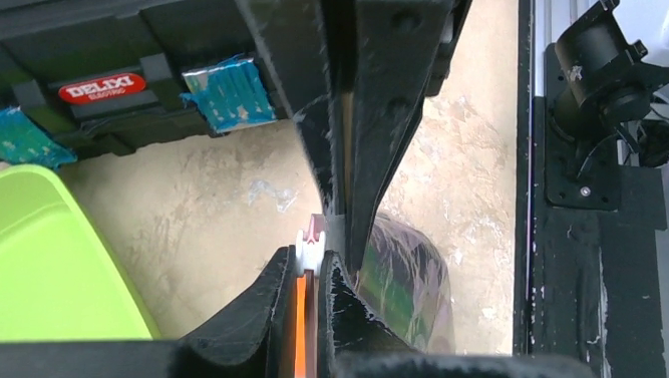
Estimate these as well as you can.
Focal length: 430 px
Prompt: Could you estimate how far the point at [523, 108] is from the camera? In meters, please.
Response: 0.490

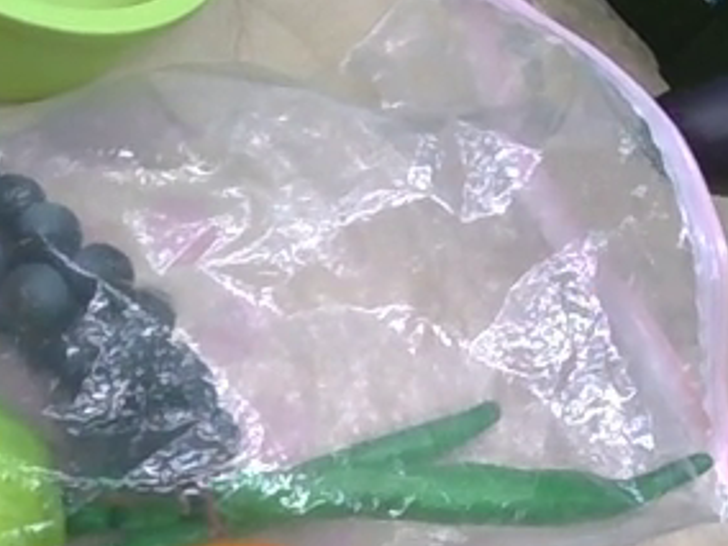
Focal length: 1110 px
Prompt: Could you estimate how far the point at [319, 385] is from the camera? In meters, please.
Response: 0.334

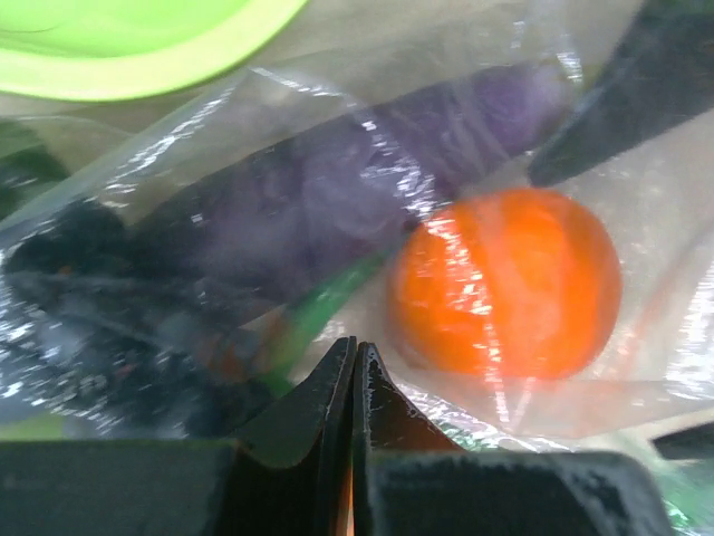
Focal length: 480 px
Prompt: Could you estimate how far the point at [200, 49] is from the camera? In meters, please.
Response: 0.106

